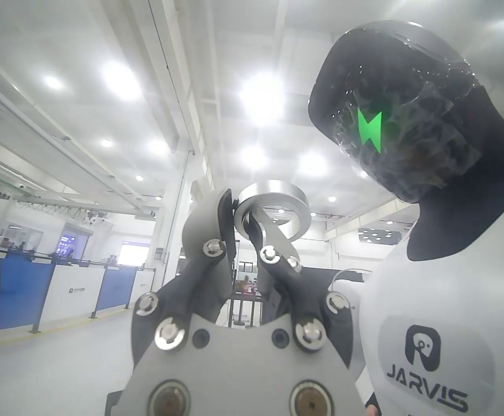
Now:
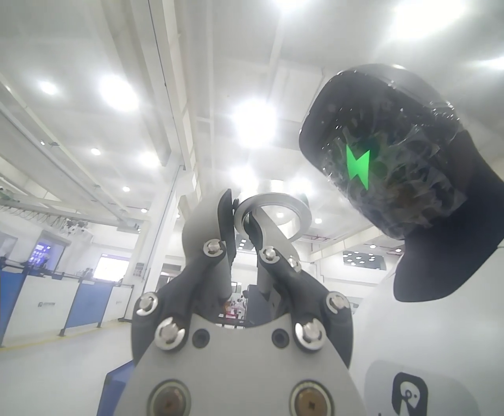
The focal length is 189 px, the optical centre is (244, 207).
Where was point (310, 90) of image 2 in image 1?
[320, 59]
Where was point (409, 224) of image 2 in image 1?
[423, 185]
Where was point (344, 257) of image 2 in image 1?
[359, 234]
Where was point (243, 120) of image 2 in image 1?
[250, 98]
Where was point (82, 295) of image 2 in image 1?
[109, 280]
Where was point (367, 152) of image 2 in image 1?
[379, 113]
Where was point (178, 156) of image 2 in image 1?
[186, 141]
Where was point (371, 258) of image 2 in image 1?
[388, 234]
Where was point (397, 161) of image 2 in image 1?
[410, 120]
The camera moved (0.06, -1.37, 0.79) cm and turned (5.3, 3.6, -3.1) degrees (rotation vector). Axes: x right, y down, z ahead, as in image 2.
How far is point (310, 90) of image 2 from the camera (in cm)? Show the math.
In image 1: (320, 59)
Lens distortion: too large to triangulate
Depth by eye ≈ 420.1 cm
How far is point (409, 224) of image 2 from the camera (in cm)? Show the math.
In image 1: (423, 185)
Lens distortion: too large to triangulate
Depth by eye ≈ 20.5 cm
